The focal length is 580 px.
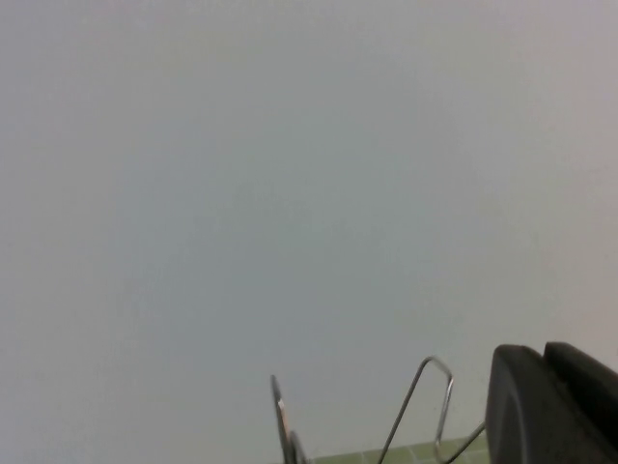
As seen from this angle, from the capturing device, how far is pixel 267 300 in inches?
20.49

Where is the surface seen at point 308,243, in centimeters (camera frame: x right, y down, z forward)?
(0.3, 0.3, 51.6)

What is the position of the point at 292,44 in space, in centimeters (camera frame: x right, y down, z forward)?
(-1.1, -15.7, 47.1)

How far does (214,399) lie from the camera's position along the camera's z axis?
1.741ft

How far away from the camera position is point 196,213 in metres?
0.485

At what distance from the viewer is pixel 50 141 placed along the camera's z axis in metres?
0.447

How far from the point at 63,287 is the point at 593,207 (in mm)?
496

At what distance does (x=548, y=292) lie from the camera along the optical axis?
59.2cm

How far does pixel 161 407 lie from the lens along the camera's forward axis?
519mm

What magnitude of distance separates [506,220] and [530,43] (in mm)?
160

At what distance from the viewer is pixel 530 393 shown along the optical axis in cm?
9.1

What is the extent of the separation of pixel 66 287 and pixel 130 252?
58 millimetres

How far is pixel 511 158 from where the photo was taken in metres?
0.544

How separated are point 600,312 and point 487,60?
294mm

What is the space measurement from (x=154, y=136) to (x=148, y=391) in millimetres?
221

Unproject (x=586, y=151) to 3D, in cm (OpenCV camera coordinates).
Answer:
(26.8, -8.5, 56.1)

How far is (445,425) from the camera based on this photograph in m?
0.604

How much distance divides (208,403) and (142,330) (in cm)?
9.3
